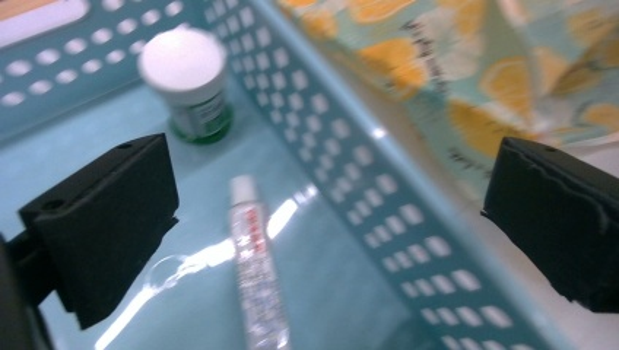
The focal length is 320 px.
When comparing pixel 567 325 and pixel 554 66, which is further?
pixel 567 325

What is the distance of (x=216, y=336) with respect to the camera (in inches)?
6.25

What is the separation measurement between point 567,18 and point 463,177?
90 millimetres

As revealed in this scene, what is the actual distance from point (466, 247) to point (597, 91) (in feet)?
0.73

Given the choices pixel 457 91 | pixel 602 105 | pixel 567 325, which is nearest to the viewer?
pixel 457 91

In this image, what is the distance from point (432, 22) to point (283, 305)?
0.538 feet

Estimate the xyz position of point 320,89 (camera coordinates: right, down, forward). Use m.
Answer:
(0.005, -0.035, 0.131)

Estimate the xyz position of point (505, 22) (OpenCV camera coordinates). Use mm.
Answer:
(93, -72, 148)

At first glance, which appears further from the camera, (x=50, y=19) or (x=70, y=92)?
(x=70, y=92)

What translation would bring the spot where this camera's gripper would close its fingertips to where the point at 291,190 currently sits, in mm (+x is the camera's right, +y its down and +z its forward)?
(-16, 14, 83)

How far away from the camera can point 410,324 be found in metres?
0.17

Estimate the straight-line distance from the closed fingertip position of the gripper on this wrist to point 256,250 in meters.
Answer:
0.07

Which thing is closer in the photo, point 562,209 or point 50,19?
point 562,209

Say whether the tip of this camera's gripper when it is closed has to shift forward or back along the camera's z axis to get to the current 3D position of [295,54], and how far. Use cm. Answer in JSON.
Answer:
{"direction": "forward", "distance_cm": 2.6}

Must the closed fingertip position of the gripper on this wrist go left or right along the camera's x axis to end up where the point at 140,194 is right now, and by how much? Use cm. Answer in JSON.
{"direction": "left", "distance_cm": 4.3}

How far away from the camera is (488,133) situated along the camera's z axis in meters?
0.14

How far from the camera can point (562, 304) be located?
182mm

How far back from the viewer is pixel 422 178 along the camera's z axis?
0.367ft

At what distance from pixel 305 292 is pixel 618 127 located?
25.2cm

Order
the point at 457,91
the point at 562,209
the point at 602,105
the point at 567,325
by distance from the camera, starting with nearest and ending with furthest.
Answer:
the point at 562,209, the point at 457,91, the point at 567,325, the point at 602,105

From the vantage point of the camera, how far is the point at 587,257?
2.44 inches

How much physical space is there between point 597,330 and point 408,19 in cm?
20.2

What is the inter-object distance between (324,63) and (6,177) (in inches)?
7.59

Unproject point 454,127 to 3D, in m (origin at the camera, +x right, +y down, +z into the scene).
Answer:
(0.069, -0.023, 0.150)

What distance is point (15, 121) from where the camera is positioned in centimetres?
18.7

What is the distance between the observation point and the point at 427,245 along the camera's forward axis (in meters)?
0.12

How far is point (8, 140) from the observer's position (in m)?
0.19
